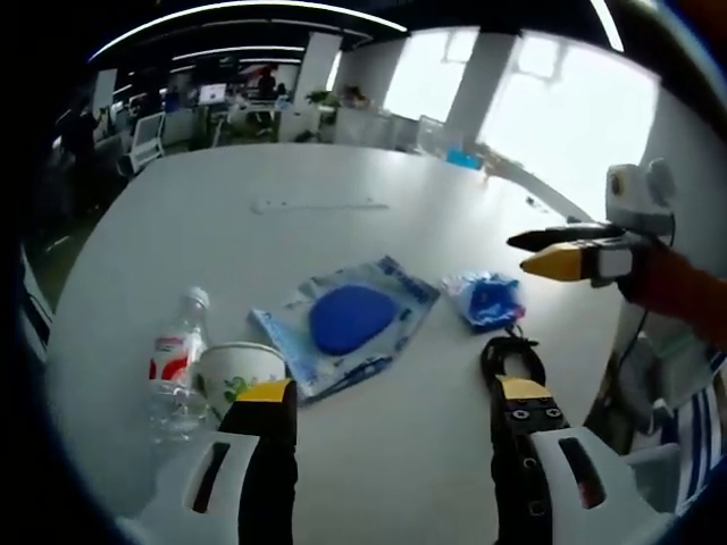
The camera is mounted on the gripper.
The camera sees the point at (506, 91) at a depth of 185 centimetres.
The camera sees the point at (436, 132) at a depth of 166 centimetres.
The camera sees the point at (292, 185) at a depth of 50 centimetres.
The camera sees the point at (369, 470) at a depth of 16 centimetres.
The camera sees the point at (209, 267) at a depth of 26 centimetres.
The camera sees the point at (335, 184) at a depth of 56 centimetres.
